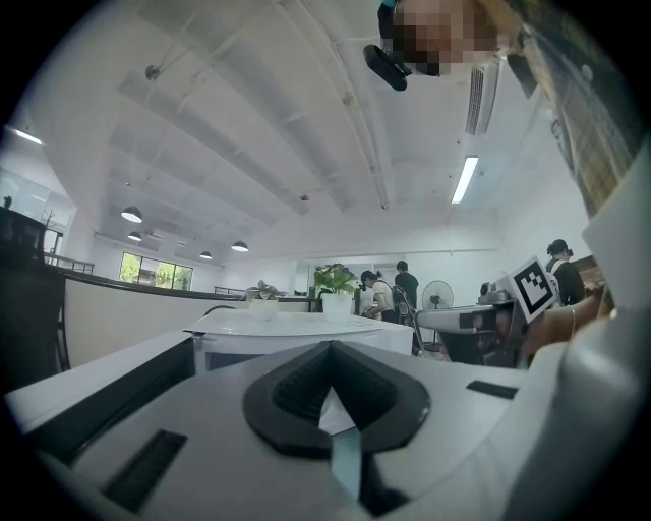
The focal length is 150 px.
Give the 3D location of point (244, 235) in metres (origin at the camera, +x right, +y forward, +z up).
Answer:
(-3.164, 5.446, 0.991)

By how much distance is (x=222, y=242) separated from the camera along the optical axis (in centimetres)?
550.4

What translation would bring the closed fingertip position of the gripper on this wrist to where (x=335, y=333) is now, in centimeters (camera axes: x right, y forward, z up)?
(0.7, 14.5, -7.4)

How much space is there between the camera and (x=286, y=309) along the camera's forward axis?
54.44 inches

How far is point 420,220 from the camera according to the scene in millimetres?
3362

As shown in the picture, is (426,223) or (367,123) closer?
(367,123)

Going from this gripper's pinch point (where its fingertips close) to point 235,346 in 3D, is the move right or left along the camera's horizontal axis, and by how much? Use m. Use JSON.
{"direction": "left", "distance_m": 0.137}

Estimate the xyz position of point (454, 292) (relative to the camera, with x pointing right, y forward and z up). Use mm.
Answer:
(2774, 2749, -684)

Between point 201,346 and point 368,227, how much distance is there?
4.014 metres

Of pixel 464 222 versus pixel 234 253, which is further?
pixel 234 253

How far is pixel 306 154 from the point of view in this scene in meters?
2.528

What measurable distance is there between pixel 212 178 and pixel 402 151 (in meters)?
4.190

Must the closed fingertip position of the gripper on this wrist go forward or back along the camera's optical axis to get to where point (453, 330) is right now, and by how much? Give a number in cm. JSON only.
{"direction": "forward", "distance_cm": 4.2}

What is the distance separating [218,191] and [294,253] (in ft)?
9.133

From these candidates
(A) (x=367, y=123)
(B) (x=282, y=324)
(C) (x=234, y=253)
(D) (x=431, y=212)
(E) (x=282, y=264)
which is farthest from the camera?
(C) (x=234, y=253)

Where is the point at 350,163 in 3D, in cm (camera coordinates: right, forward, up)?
(45.4, 265.4, 189.9)

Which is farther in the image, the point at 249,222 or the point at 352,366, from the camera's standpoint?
the point at 249,222

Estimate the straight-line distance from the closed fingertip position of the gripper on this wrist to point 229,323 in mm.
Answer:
231

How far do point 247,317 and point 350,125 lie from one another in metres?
2.536

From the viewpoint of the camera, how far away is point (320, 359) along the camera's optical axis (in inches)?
3.53

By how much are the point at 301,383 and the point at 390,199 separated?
405.1 cm

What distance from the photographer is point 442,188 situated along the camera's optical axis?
9.021ft

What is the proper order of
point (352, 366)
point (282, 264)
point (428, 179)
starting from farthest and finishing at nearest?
1. point (282, 264)
2. point (428, 179)
3. point (352, 366)

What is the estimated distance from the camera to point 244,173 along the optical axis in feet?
9.399

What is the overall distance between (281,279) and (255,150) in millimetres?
3534

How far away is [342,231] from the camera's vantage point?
410.9cm

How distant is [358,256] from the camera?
12.648ft
